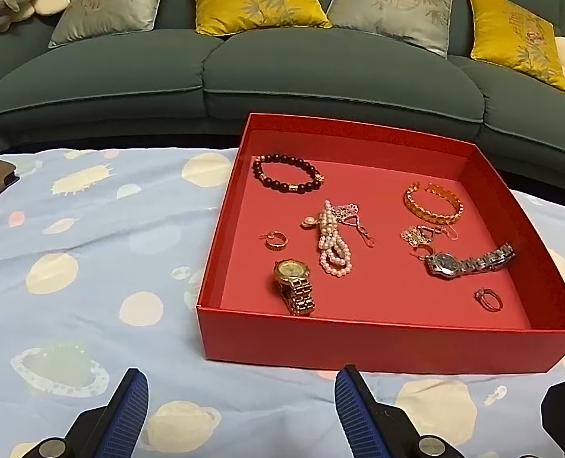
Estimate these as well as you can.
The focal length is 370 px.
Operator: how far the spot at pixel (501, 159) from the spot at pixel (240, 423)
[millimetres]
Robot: 996
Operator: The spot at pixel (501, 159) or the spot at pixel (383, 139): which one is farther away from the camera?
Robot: spot at pixel (501, 159)
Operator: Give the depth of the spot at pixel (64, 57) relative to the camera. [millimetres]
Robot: 857
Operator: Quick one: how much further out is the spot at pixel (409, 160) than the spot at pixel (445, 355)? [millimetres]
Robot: 184
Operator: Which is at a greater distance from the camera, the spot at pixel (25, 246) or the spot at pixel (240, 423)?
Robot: spot at pixel (25, 246)
